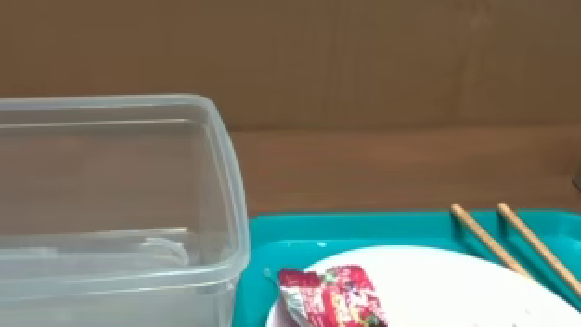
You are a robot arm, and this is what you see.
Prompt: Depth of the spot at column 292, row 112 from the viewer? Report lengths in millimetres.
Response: around 630 millimeters

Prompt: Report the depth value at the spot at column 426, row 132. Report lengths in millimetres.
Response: around 652 millimeters

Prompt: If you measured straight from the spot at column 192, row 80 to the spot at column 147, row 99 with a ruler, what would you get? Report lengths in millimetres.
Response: around 222 millimeters

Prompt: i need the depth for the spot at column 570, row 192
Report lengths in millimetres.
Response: around 550 millimeters

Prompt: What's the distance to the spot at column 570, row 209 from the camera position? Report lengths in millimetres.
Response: around 521 millimeters

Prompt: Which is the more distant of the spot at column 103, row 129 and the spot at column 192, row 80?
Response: the spot at column 192, row 80

